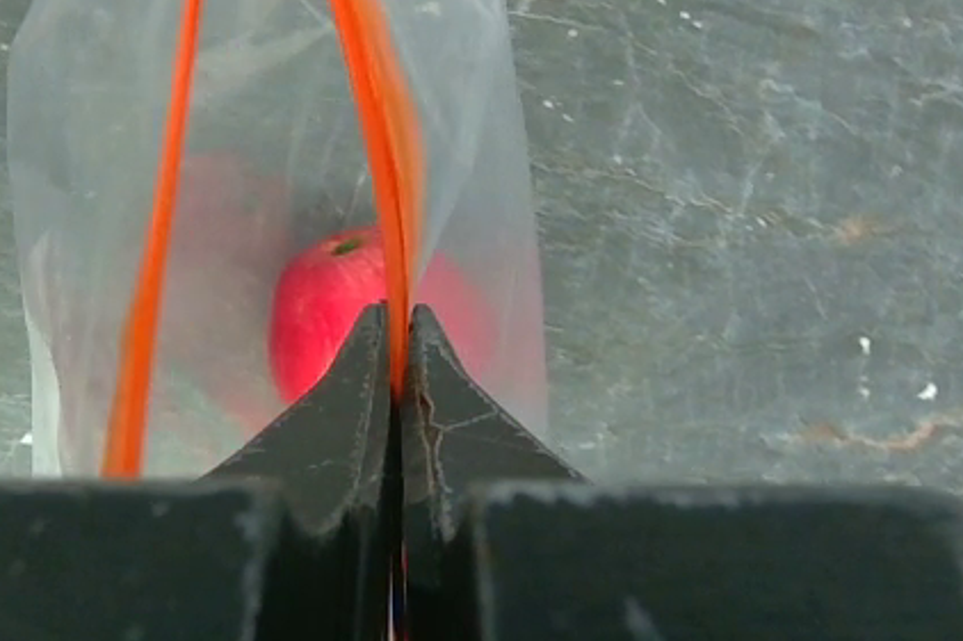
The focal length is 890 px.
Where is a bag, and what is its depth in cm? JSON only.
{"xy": [334, 87], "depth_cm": 35.9}
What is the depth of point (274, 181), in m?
0.353
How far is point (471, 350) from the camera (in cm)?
38.0
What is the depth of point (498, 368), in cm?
38.4
